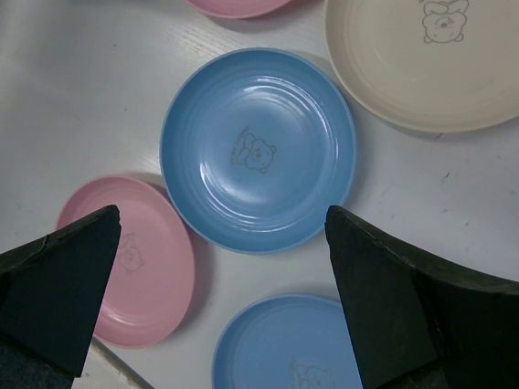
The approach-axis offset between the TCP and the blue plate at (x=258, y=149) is 16.7 centimeters.
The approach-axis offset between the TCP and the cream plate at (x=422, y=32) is 20.7 centimeters.
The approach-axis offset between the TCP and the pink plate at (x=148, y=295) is 7.2 centimeters.
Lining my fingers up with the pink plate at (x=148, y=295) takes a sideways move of 9.5 centimeters left.
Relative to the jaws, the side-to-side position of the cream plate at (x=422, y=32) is 16.6 centimeters right.
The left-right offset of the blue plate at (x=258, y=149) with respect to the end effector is 2.9 centimeters right.
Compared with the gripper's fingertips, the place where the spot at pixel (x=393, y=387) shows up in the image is lower.
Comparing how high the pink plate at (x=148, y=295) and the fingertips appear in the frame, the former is lower.
